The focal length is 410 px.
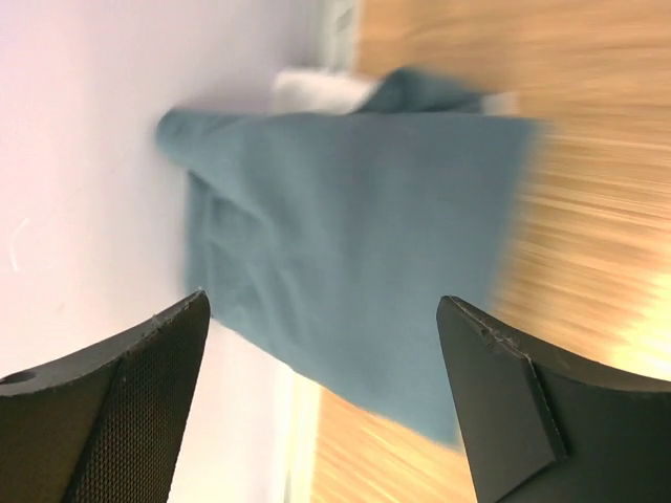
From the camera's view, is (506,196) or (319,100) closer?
(506,196)

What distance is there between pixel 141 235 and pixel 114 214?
0.026 m

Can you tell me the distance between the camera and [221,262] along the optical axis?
0.331 m

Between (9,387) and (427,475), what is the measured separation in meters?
0.329

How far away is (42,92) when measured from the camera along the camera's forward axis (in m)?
0.230

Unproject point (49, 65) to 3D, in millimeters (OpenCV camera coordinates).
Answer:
(-162, -106, 229)

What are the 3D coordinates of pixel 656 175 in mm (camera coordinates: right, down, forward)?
(160, -39, 203)

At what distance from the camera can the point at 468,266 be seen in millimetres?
208

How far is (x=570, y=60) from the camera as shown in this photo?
21.4cm

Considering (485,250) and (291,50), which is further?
(291,50)

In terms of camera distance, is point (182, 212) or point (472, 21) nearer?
point (472, 21)

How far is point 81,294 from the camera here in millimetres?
278

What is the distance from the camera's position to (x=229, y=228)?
316mm

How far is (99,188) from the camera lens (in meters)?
0.269

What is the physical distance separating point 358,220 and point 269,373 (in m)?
0.290

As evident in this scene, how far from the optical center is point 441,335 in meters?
0.148

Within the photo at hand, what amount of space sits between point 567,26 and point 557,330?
0.554ft

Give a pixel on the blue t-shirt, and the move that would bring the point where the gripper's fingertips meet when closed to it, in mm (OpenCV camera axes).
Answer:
[346, 231], offset (9, -32, 95)
